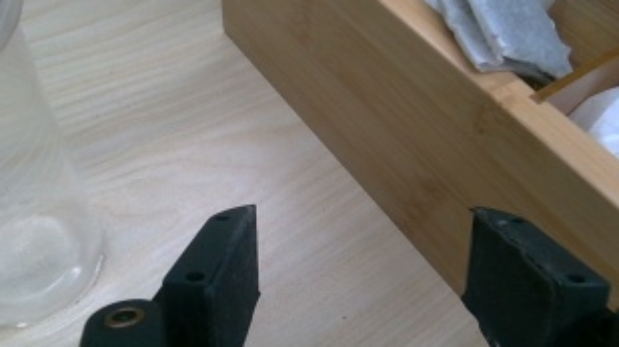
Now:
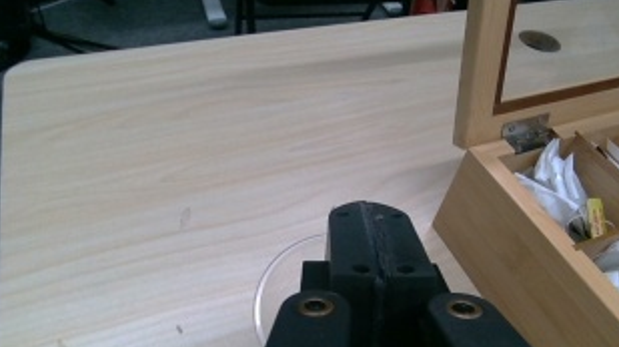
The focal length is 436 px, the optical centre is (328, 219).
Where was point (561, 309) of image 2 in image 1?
[364, 69]
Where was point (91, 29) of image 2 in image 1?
out of view
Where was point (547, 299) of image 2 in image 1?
[347, 63]
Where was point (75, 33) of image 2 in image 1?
out of view
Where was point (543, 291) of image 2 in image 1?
[340, 52]
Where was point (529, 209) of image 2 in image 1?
out of view
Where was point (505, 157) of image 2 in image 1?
out of view
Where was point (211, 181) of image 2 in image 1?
out of view
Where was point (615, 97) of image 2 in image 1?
out of view
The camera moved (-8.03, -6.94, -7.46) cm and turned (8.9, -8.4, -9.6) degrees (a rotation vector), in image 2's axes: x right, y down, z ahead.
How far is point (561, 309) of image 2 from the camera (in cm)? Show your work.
Same point in image 1: (364, 69)
Lens distortion: small
Corrected for the turn = (364, 69) rotated by (-8.9, 8.4, 9.6) degrees = (446, 152)
Shift in y = 152 - 309 = -157 px
Pixels from centre = 152 - 219 = -67 px
Depth = (focal length * move down - pixels from centre * move ahead) / shift = (436 * (-6.94) - (-67) * (-7.46)) / (-157) = (-3025.84 - 499.82) / (-157) = -3525.66 / (-157) = 22.5 cm
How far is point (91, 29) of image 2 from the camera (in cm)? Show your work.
Same point in image 1: out of view, so can't triangulate
Estimated depth ~ 158.5 cm
